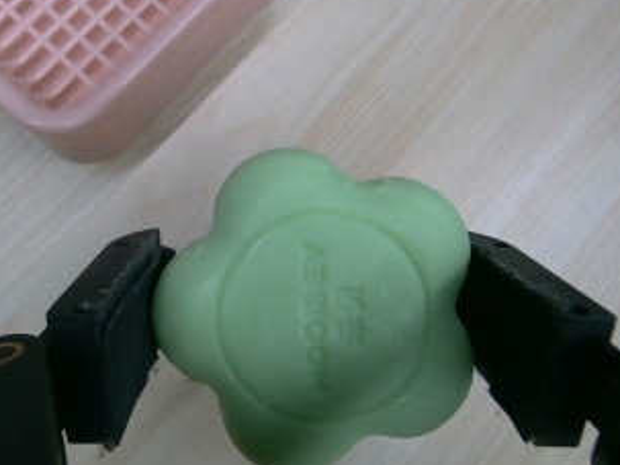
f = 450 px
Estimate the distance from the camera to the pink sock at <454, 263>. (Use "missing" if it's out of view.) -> missing
Compare the depth of the green flower-shaped soap at <314, 306> and point <500, 216>. Which is farther? (Use "missing" if it's out of view.) -> Point <500, 216>.
